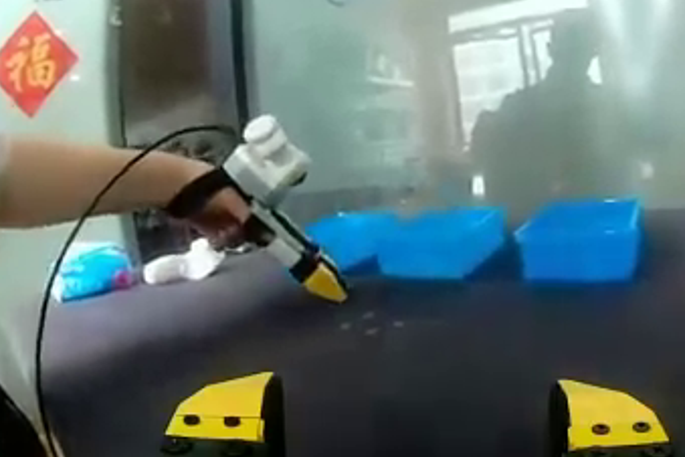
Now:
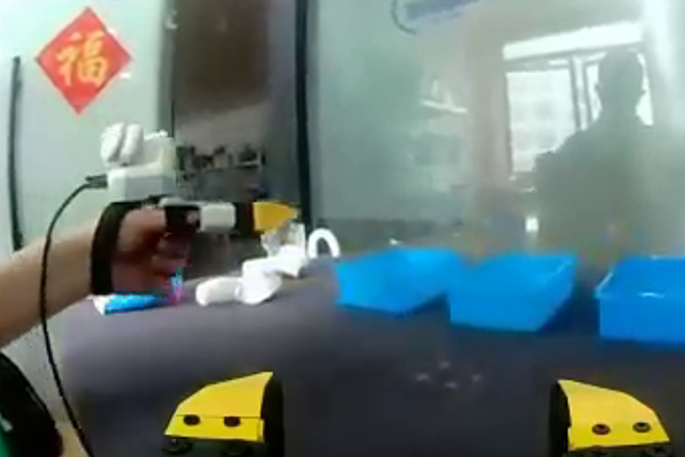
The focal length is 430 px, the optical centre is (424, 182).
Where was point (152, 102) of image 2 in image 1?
[101, 100]
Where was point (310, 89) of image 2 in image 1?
[252, 72]
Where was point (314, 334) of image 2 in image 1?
[258, 304]
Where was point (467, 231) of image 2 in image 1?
[412, 198]
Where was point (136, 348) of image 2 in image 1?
[91, 333]
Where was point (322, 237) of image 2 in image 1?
hidden
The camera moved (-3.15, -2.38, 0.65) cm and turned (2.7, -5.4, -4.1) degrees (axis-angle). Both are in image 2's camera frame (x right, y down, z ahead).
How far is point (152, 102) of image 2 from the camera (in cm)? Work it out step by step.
In image 1: (101, 100)
Lens distortion: too large to triangulate
Estimated depth ≈ 152.0 cm
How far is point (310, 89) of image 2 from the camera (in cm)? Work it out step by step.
In image 1: (252, 72)
Lens distortion: too large to triangulate
Estimated depth ≈ 103.3 cm
